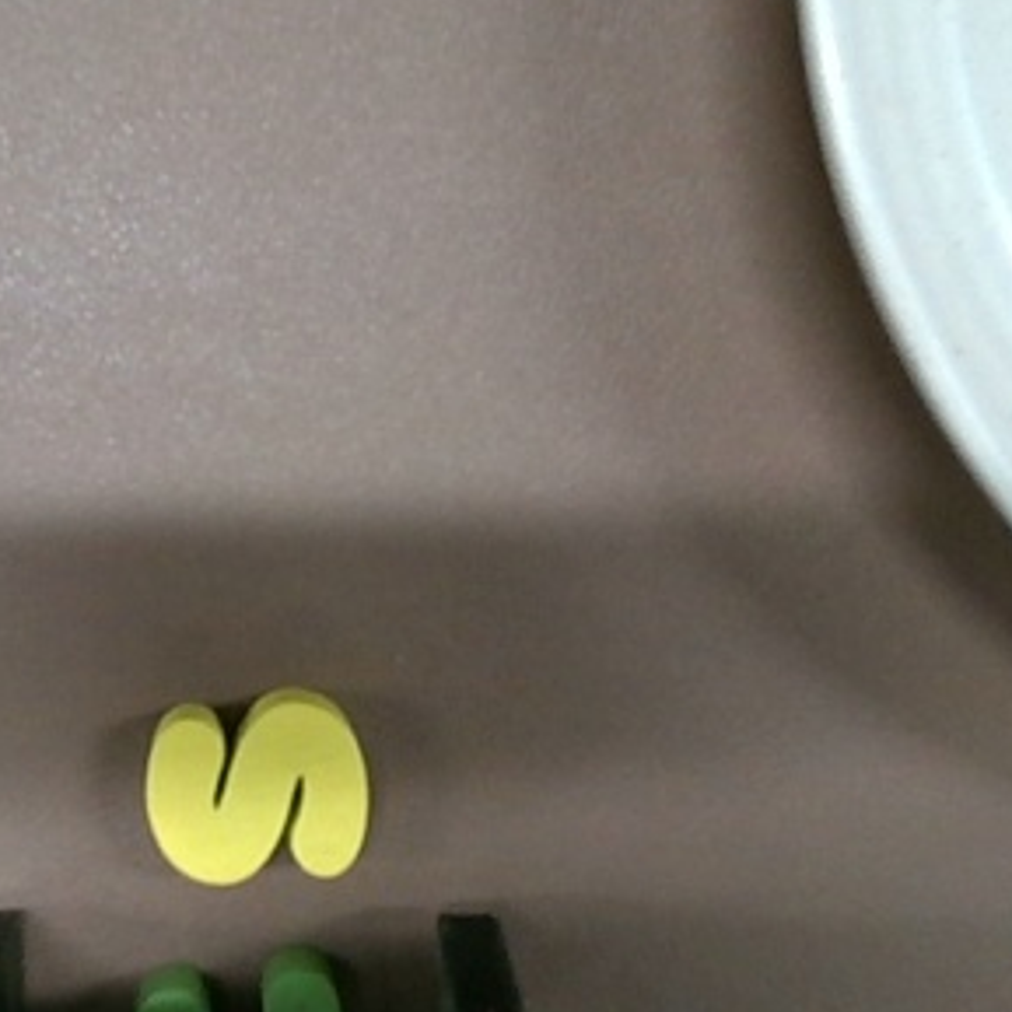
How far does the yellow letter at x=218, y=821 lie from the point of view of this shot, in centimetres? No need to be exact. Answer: About 15 centimetres.
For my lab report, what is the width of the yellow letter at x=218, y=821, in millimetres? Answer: About 24 millimetres.
